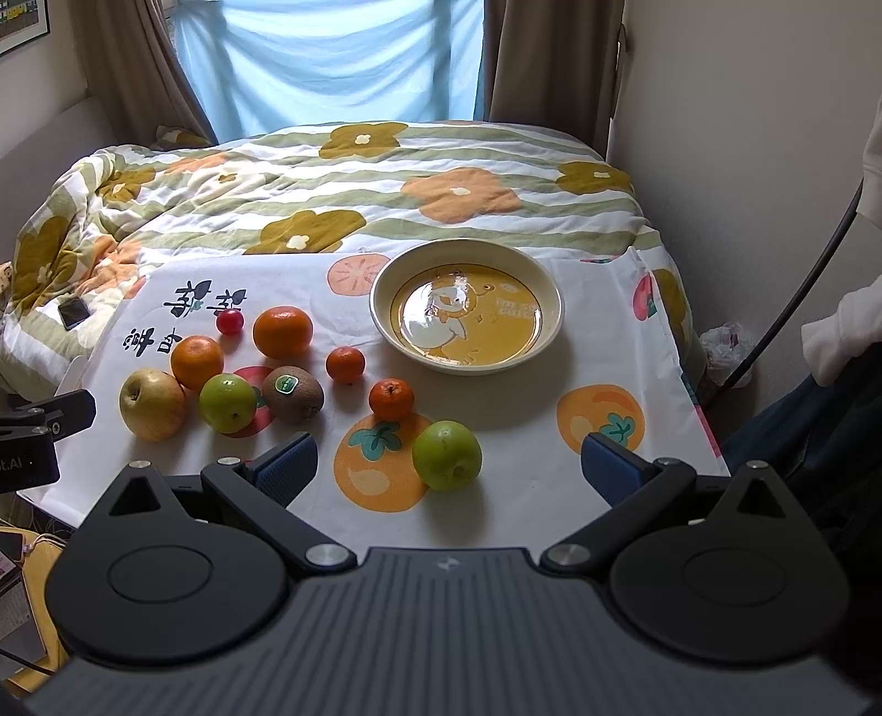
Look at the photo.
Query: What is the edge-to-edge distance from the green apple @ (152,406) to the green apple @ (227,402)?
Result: 2.1 cm
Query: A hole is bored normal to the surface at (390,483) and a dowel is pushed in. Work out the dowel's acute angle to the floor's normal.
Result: 1°
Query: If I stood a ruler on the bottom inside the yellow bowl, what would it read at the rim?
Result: 2.9 cm
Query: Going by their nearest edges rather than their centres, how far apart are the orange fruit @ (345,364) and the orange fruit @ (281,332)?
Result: 3.2 cm
